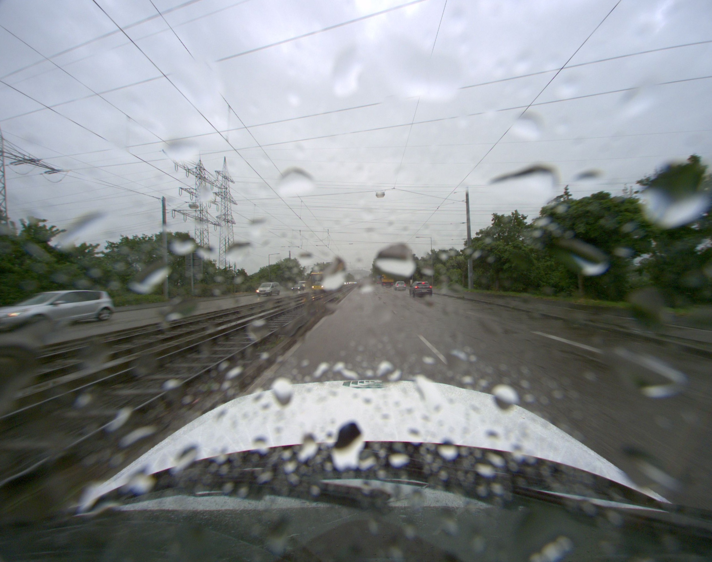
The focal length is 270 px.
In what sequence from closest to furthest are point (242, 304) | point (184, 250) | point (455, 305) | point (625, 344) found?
point (625, 344) → point (455, 305) → point (242, 304) → point (184, 250)

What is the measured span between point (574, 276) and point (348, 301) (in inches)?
552

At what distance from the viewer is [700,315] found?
799cm

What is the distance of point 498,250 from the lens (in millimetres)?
21904

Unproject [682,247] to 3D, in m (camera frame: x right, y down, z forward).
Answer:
(15.05, -1.49, 12.46)

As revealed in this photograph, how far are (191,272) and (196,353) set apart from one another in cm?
3324

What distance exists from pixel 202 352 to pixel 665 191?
22.5 meters

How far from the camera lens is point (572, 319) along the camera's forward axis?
8.94m

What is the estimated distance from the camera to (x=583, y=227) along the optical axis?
39.0 feet

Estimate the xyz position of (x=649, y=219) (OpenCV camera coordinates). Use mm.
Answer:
(11488, -2337, 10617)

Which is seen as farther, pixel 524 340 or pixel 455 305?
pixel 455 305

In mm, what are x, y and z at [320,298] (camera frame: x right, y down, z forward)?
(-3996, 1873, 26650)

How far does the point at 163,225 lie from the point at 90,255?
6790mm

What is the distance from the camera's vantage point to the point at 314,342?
6684mm

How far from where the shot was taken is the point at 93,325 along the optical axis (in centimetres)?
1233

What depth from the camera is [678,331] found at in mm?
6399

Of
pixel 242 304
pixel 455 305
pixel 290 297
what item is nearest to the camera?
pixel 455 305

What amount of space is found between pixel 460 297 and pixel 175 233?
45175 mm

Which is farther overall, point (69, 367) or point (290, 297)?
point (290, 297)

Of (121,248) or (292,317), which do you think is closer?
(292,317)

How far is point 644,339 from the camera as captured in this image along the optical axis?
6350 millimetres

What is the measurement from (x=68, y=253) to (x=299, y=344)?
31.0 meters

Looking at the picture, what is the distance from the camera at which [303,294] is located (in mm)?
34909
